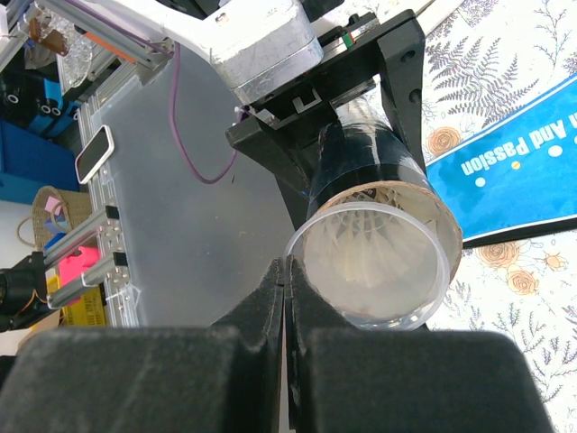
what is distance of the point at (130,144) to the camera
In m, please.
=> about 0.773 meters
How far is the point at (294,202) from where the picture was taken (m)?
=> about 0.544 meters
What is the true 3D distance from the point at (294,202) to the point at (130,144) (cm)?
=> about 44.6 centimeters
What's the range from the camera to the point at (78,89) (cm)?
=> about 87.4 centimeters
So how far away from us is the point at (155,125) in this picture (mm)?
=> about 739 millimeters
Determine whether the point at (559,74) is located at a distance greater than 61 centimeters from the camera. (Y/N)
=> N
